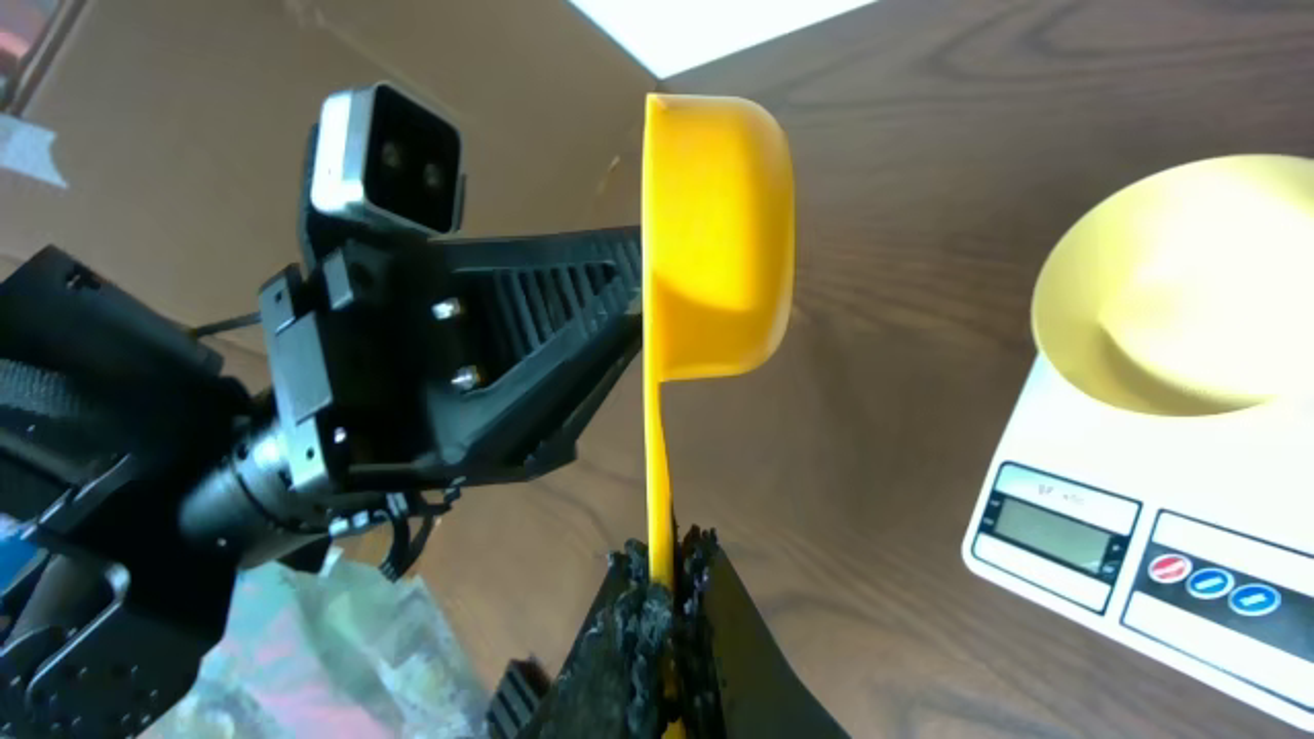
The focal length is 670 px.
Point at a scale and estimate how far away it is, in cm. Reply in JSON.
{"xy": [1142, 526], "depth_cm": 29.8}
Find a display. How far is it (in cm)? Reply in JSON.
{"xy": [1060, 536], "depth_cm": 32.3}
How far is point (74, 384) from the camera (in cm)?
18.9
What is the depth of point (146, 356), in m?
0.203
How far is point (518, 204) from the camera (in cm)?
92.6
